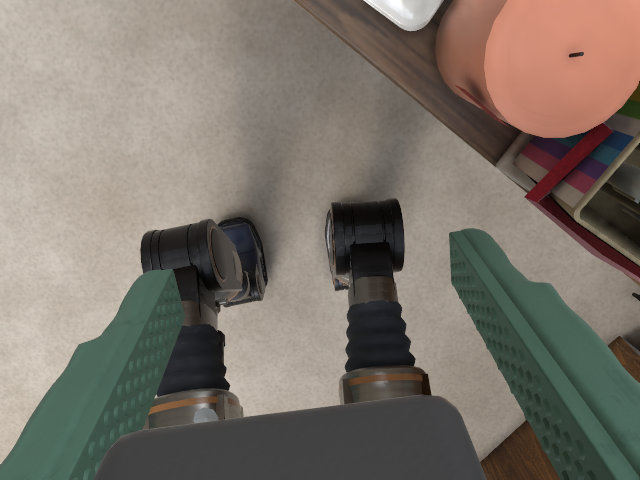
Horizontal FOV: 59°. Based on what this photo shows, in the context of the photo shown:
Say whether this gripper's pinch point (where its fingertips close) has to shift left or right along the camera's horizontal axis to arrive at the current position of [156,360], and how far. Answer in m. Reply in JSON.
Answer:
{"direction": "left", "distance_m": 0.038}

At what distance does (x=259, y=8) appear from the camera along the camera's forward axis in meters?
1.115

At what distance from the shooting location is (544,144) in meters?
0.410

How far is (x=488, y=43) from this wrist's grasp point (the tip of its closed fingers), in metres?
0.196

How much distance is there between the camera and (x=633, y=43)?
298mm

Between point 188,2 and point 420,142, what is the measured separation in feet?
1.816

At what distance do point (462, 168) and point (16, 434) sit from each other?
132.6 centimetres

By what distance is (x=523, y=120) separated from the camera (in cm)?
31.2

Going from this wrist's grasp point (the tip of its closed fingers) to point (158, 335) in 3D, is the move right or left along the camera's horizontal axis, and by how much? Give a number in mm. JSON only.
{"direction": "left", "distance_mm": 40}

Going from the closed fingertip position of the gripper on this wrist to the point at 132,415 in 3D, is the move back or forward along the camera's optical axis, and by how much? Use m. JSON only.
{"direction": "back", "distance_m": 0.047}

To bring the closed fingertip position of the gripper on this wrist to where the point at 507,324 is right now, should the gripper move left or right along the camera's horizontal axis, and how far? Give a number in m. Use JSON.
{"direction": "right", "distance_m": 0.041}

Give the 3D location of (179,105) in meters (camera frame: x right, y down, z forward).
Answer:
(-0.294, -0.282, 1.181)

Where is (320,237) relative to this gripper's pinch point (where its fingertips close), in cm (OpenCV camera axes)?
(0.3, -1.6, 113.4)

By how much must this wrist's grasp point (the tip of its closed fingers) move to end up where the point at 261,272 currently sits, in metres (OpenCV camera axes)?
(-0.131, 0.063, 1.111)

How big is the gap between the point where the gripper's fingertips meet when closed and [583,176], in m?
0.239

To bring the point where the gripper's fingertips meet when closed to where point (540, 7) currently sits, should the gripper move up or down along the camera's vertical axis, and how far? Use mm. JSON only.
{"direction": "up", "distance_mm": 130}

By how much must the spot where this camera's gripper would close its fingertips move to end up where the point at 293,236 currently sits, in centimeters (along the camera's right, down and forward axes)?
(-5.9, -1.9, 113.1)

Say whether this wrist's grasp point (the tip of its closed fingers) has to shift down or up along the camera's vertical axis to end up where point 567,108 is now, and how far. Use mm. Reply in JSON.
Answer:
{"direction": "up", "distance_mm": 83}

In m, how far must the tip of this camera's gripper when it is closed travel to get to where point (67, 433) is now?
0.084

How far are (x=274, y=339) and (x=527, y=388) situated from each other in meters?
1.319
